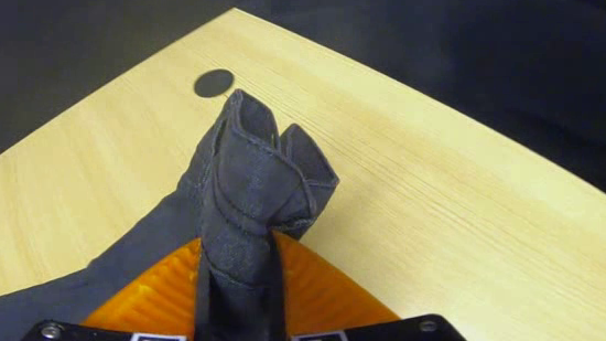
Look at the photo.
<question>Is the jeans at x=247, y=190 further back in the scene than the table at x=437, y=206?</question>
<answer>no</answer>
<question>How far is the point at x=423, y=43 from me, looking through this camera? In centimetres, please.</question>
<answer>I'd estimate 69cm.</answer>
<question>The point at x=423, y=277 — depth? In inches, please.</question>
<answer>Somewhere near 10in.</answer>
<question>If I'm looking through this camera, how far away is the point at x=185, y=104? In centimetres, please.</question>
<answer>Roughly 41cm from the viewpoint.</answer>
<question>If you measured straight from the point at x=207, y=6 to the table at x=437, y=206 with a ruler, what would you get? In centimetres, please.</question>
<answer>roughly 47cm</answer>
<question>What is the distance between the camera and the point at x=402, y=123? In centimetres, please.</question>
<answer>The depth is 36cm.</answer>
